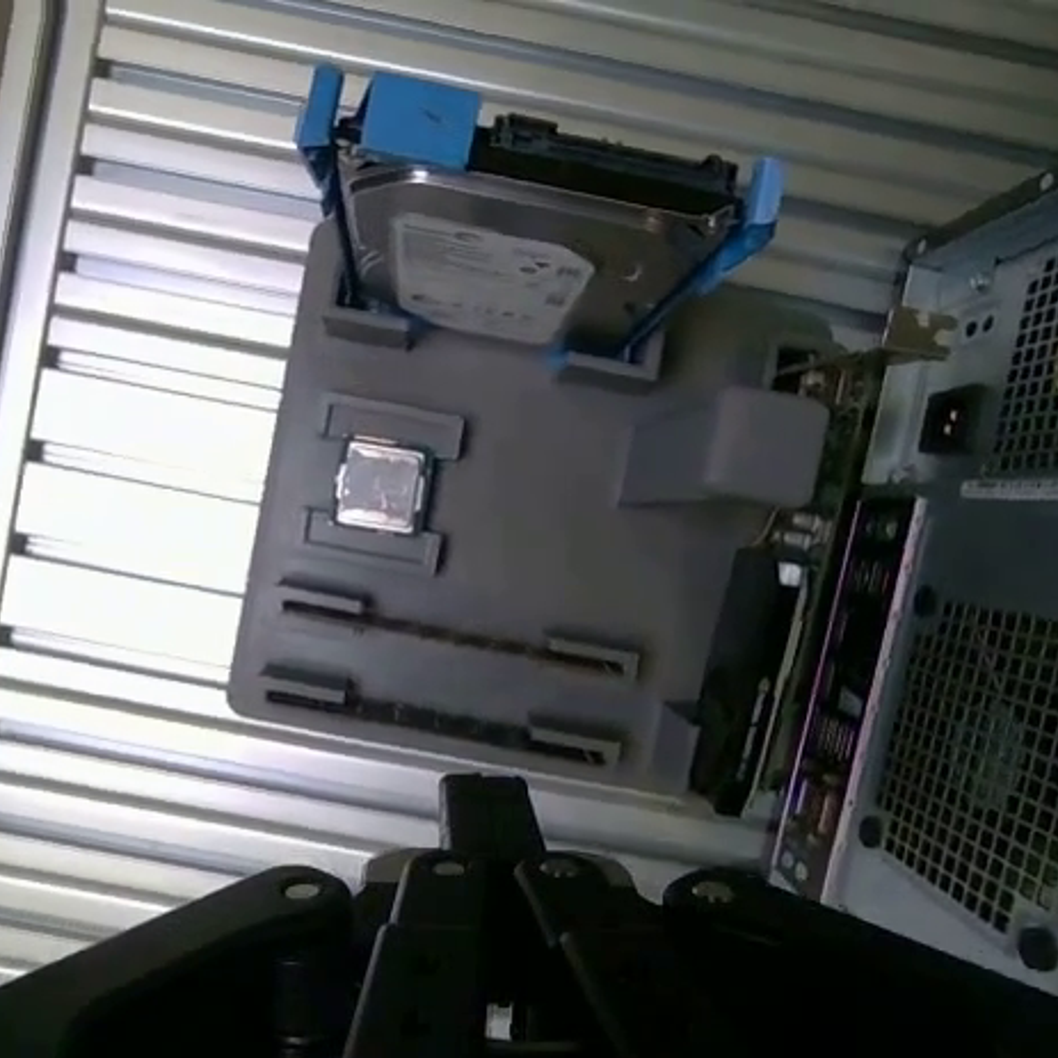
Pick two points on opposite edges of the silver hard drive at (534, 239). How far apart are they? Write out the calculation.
Physical span ≈ 11.1 cm
Opposite edges: (321, 191), (720, 281)
Apparent span = √((720 - 321)² + (281 - 191)²) = 409 px
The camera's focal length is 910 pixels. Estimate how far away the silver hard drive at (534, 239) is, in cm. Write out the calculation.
Distance from the camera = focal length · physical span / apparent span = 910 · 11.1 / 409 = 24.7 cm
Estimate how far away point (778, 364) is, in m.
0.329
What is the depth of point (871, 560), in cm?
34.3
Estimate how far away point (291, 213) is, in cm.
36.8
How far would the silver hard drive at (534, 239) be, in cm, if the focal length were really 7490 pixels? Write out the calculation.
Distance from the camera = focal length · physical span / apparent span = 7490 · 11.1 / 409 = 203.3 cm
